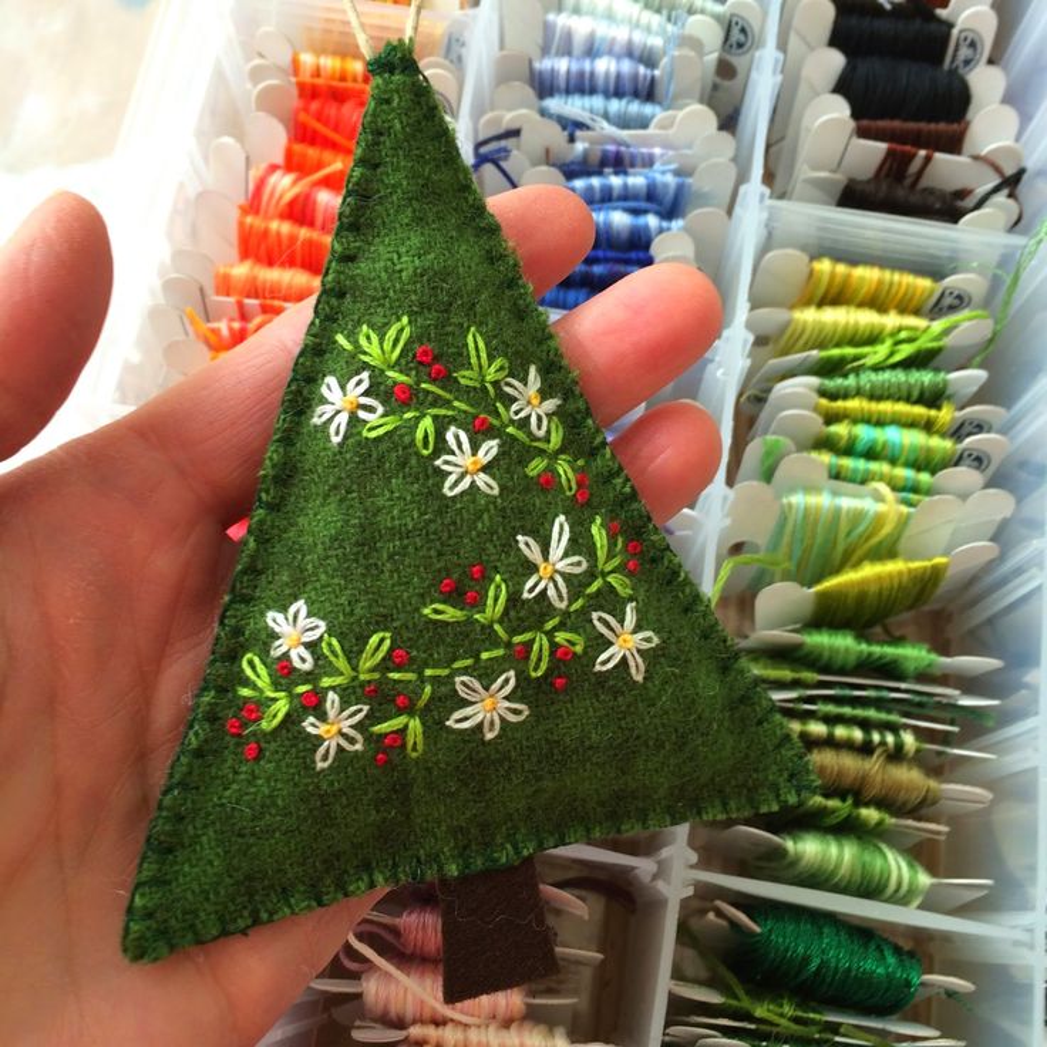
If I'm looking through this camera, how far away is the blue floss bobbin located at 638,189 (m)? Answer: 0.231 metres
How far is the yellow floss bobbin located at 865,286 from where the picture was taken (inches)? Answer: 9.2 inches
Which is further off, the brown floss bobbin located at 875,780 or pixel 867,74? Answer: Pixel 867,74
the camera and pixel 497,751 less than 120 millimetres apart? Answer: No
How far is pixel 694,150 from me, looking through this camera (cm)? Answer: 23.4 centimetres
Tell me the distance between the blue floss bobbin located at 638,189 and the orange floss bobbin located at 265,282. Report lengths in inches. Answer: 2.5 inches
